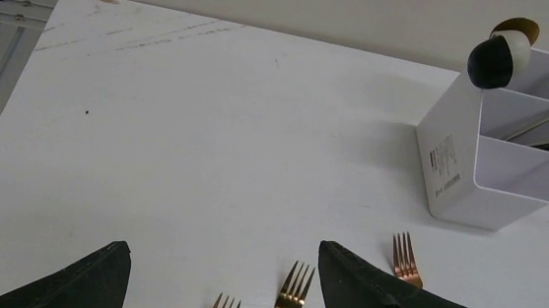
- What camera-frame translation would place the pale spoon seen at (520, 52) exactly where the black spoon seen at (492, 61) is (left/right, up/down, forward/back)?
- left 2.6 cm, then down 0.8 cm, then forward 0.1 cm
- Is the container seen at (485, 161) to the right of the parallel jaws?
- yes
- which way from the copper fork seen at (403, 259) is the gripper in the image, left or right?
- left
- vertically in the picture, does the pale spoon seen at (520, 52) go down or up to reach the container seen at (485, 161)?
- down
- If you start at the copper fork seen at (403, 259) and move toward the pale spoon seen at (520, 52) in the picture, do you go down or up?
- up
